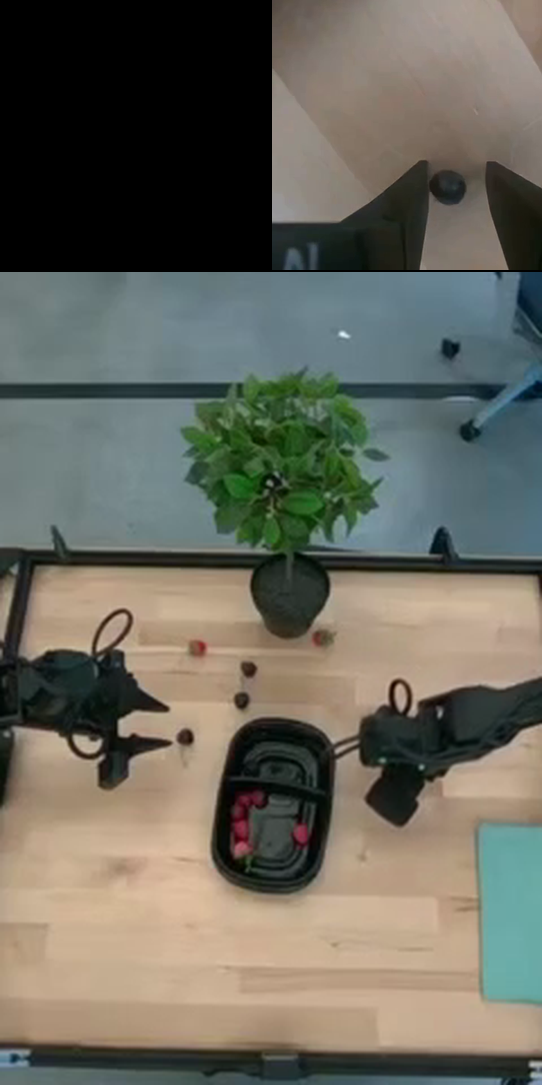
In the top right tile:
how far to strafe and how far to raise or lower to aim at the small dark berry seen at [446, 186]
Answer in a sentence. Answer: Go 0.3 inches to the left and 0.1 inches down.
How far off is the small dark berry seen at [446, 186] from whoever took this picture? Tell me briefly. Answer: About 4.2 inches from the camera.
